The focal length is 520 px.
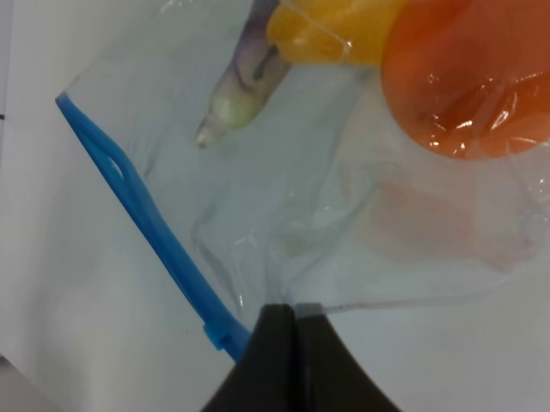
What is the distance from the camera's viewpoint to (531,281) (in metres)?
0.251

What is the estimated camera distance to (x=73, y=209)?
0.492m

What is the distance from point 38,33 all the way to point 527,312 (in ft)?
1.692

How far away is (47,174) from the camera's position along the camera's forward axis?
0.525 metres

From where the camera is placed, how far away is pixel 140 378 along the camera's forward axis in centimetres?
42.9

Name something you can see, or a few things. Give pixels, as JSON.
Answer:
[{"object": "zipper strip", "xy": [141, 201]}, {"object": "eggplant", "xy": [248, 73]}, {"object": "yellow pear", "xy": [335, 30]}, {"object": "orange fruit", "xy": [469, 81]}]

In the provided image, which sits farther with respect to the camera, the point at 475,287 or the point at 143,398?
the point at 143,398

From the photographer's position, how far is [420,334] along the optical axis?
11.33 inches

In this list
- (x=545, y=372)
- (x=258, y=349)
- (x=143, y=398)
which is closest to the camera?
(x=258, y=349)

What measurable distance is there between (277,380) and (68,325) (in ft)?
1.505

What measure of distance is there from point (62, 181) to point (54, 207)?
0.029 m

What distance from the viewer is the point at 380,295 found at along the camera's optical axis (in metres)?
0.298

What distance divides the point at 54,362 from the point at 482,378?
0.402 metres

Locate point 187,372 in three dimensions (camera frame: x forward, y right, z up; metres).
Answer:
(0.396, -0.065, -0.124)

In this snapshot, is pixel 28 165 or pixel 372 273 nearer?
pixel 372 273

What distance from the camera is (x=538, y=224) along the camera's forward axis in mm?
246

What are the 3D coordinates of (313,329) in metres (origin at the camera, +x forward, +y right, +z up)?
(0.101, 0.008, -0.023)

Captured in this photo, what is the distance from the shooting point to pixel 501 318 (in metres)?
0.261
